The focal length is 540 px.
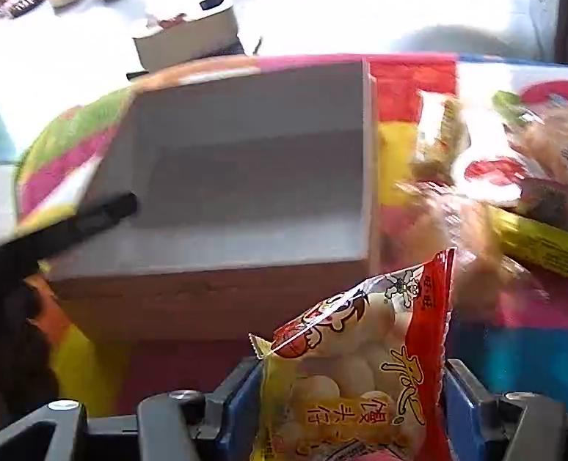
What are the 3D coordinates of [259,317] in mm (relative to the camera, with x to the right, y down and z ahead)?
(-14, 49, 310)

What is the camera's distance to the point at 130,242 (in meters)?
0.412

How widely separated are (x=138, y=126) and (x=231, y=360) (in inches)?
8.73

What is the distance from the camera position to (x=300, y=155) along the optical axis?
1.435ft

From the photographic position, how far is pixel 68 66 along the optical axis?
1.979 meters

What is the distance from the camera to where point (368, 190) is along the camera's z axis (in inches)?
12.26

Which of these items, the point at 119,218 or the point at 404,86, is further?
the point at 404,86

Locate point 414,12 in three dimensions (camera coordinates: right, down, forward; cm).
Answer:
(42.4, -74.3, 171.3)

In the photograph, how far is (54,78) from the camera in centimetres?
192.9

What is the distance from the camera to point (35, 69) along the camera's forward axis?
2043 mm

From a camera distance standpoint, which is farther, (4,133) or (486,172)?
(4,133)

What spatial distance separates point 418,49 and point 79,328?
145.9 centimetres

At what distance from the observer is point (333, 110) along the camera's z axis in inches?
17.01

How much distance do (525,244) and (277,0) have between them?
1.900m

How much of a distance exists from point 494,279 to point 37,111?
1.852m

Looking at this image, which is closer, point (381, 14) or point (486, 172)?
point (486, 172)

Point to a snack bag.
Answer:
(365, 369)

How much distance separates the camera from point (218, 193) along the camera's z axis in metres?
0.430
